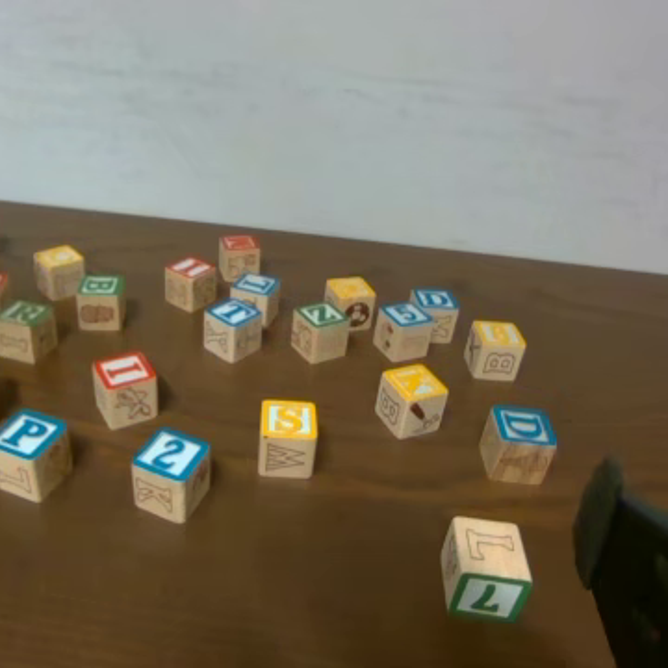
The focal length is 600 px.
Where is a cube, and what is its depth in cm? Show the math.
Pixel: (483, 557)
Edges: (480, 618), (492, 523)
Size in pixels = sqrt((492 - 480)**2 + (618 - 523)**2) = 96 px
Real size ~ 4.2 cm
Depth = focal length * real size / size in pixels = 600 * 4.2 / 96 = 26.2 cm
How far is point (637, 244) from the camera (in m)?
0.58
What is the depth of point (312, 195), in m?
0.60
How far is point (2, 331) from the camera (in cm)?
39.1
